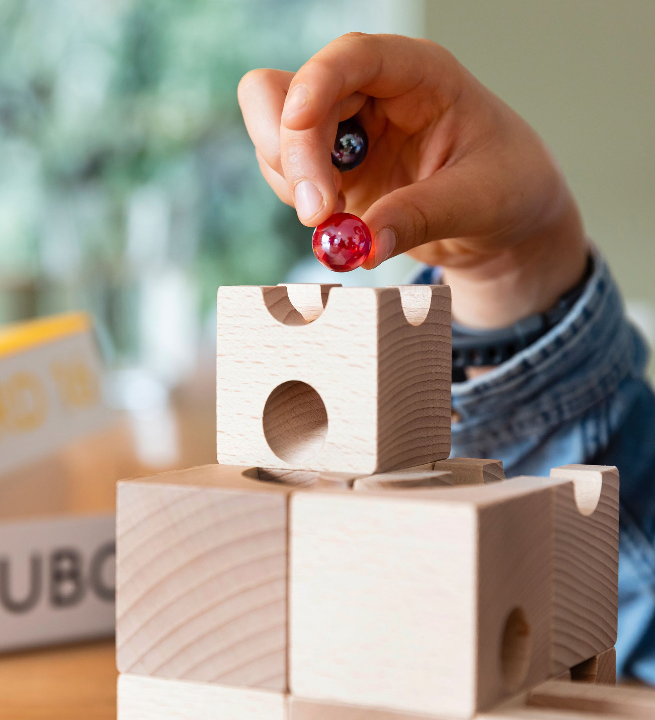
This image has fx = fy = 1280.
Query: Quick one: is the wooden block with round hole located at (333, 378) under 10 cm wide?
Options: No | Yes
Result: Yes
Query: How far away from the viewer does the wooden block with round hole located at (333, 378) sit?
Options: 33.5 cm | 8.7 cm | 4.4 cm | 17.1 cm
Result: 33.5 cm
